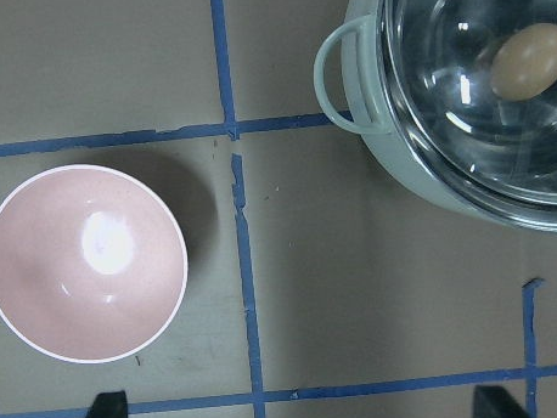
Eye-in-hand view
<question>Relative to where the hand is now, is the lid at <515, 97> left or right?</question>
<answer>Right.</answer>
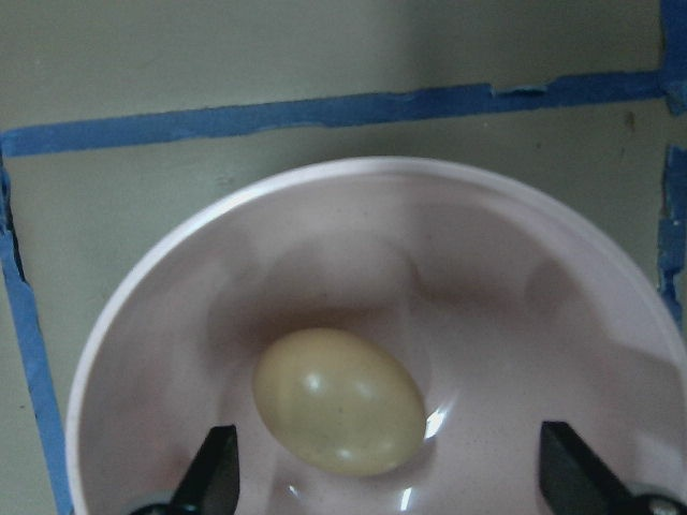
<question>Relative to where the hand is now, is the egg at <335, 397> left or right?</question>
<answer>Left.</answer>
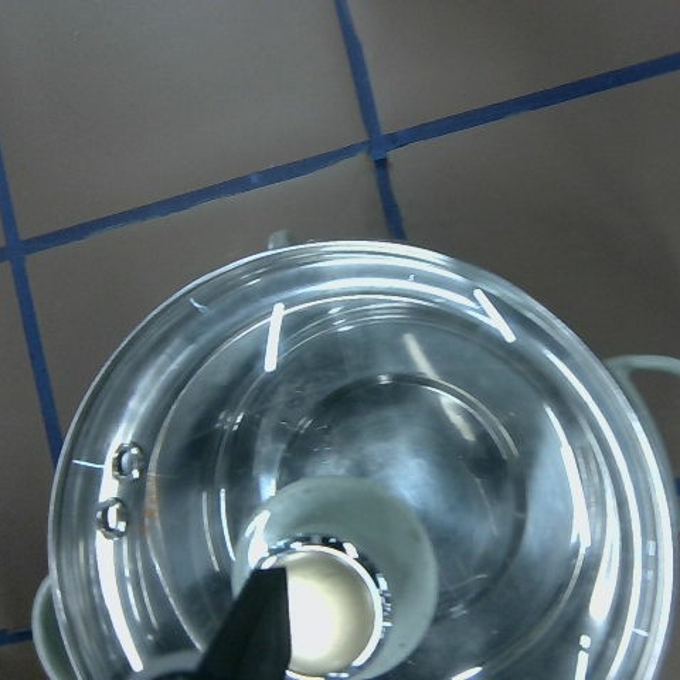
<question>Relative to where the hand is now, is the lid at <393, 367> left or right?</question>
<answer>Left.</answer>
